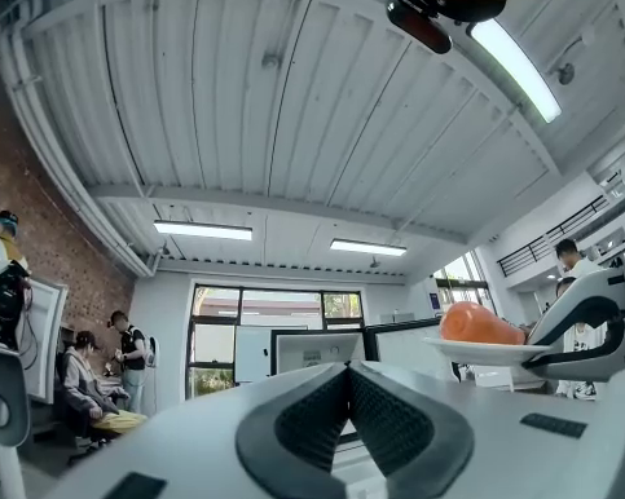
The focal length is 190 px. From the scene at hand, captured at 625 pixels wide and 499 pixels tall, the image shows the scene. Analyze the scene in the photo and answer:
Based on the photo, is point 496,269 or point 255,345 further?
point 496,269

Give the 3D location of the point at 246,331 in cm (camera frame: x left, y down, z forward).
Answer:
(114.3, 135.5, 309.9)

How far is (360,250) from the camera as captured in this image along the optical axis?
2.641 m

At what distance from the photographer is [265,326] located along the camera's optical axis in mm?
3552

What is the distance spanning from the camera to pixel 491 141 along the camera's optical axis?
1.466 meters

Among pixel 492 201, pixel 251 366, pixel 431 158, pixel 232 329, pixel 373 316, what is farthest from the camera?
pixel 373 316

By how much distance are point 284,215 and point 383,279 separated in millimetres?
3101

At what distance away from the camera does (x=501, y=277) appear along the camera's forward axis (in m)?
5.489

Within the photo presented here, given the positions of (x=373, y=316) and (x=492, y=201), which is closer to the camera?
(x=492, y=201)

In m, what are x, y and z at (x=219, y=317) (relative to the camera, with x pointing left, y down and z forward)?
(1.825, 1.264, 3.535)

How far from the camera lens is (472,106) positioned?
4.071ft

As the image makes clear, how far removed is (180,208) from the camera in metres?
2.359

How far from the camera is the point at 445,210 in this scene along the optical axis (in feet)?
8.046

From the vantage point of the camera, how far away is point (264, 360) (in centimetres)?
292.3

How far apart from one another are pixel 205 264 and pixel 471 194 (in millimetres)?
4569

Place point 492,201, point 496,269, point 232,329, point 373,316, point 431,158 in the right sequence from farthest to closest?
point 496,269, point 373,316, point 232,329, point 492,201, point 431,158

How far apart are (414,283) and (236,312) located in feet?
13.287

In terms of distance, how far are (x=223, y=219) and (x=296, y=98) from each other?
1.779 m

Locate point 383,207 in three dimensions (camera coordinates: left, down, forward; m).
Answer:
(-0.933, -0.578, 2.479)

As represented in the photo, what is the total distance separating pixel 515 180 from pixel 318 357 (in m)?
3.279

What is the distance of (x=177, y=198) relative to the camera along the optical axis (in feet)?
6.461

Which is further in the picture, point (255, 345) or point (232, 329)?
point (232, 329)

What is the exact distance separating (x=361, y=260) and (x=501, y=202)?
2685 millimetres
